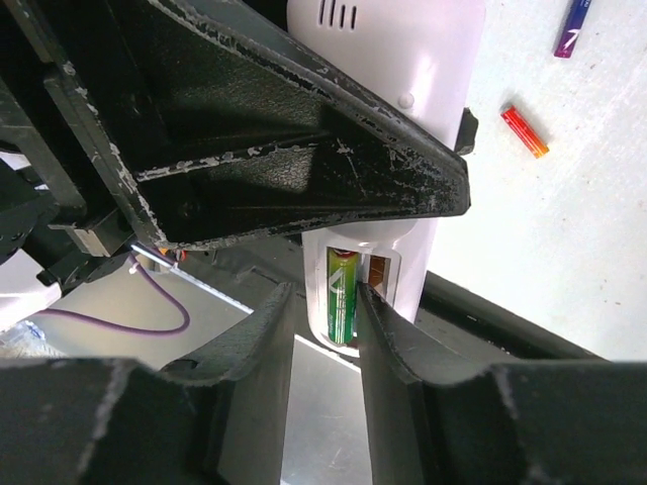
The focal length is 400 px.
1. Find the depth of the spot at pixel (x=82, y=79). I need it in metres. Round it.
Depth: 0.08 metres.
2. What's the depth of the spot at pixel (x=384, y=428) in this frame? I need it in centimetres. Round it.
I'd estimate 8 centimetres.
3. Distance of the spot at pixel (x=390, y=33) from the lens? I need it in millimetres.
Estimated at 82 millimetres.
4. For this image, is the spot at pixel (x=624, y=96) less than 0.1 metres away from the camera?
no
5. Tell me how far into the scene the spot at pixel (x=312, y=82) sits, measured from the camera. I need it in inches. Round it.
3 inches.
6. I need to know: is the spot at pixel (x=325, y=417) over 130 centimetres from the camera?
no
